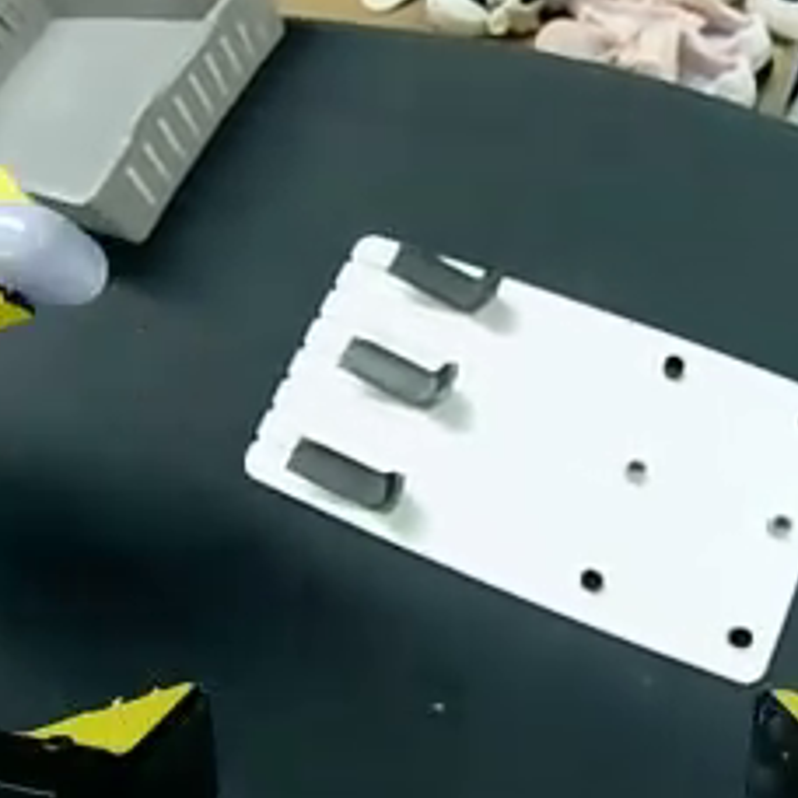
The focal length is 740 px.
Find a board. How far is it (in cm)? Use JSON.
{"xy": [558, 470], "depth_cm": 37.9}
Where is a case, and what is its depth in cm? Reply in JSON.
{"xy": [19, 246], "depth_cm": 17.6}
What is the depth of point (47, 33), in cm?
57.6
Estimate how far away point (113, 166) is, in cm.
39.7
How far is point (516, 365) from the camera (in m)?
0.398
